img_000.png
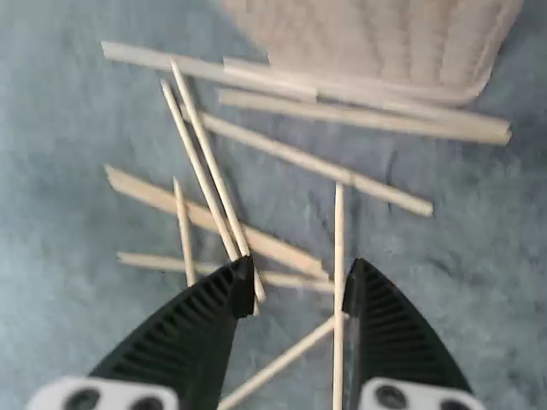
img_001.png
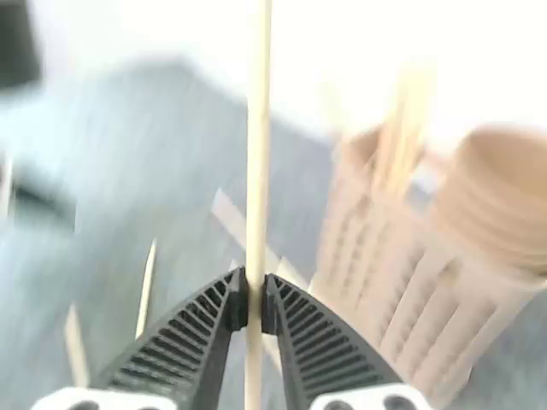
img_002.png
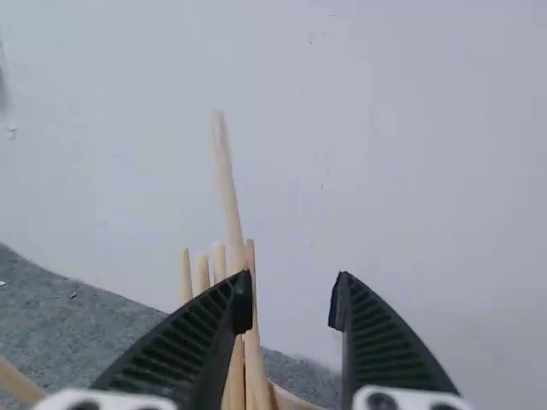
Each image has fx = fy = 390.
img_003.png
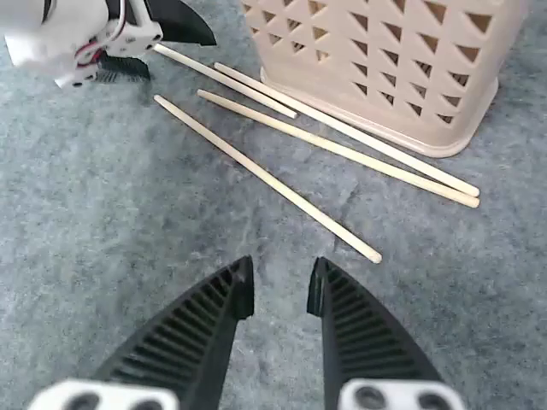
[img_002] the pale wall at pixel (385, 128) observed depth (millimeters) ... 271
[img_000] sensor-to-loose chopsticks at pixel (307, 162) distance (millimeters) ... 261
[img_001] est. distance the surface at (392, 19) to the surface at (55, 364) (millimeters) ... 456
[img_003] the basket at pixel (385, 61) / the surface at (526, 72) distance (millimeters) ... 112
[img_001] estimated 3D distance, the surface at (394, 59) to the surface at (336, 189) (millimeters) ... 247
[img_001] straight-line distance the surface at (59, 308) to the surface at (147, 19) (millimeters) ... 516
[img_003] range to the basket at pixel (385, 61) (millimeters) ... 204
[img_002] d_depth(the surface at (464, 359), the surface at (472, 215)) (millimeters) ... 41
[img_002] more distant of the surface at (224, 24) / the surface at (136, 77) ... surface at (136, 77)
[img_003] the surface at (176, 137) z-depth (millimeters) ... 301
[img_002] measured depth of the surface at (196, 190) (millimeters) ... 353
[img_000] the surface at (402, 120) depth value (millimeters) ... 238
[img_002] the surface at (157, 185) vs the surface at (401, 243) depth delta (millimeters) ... 74
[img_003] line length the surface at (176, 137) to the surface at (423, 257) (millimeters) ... 196
